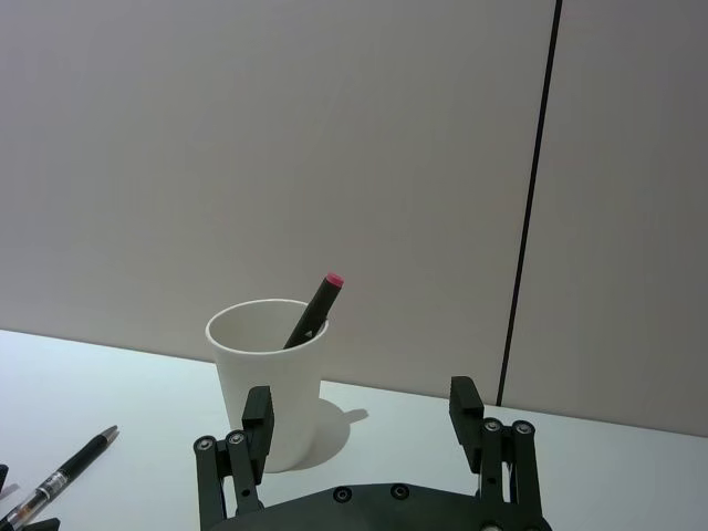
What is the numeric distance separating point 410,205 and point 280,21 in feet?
0.594

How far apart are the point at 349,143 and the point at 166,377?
11.74 inches

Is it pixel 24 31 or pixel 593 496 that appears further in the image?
pixel 24 31

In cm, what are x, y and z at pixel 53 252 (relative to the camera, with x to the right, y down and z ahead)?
(-32.9, -1.4, 47.5)

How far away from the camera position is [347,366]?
0.435m

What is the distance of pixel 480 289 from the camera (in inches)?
14.86

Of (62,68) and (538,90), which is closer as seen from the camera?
(538,90)

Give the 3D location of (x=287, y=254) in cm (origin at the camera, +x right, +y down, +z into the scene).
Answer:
(-6.2, -1.0, 41.2)

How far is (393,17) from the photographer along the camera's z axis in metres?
0.327

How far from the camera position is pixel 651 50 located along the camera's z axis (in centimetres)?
29.5

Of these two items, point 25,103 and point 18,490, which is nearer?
point 18,490

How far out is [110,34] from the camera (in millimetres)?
380

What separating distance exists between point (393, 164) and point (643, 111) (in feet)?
0.601

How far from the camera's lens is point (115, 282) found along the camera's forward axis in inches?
18.54

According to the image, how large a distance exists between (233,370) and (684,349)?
0.355m

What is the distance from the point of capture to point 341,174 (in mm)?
374

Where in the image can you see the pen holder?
(290,401)

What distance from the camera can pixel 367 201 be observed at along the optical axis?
377 millimetres
